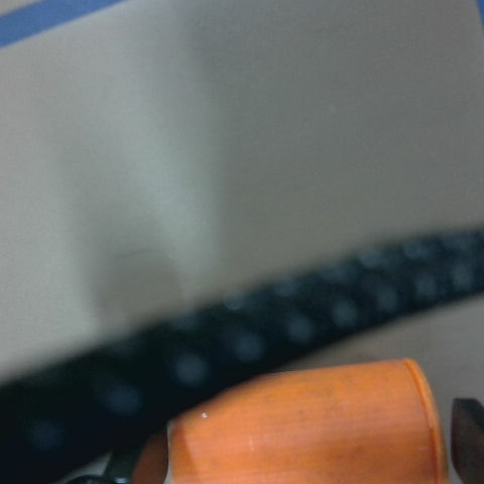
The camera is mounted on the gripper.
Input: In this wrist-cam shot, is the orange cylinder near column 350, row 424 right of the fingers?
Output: yes
